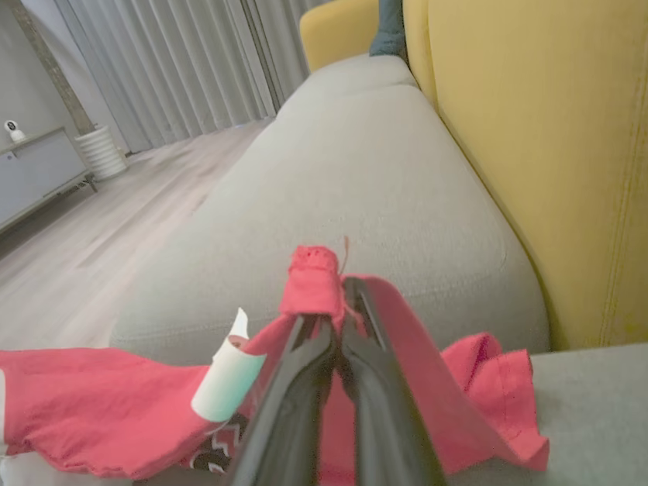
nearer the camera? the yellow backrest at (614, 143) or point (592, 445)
Point (592, 445).
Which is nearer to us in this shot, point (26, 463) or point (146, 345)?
Point (26, 463).
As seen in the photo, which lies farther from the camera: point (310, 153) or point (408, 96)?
Point (408, 96).
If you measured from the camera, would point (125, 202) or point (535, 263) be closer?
Point (535, 263).
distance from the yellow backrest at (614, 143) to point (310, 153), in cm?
62.5cm.
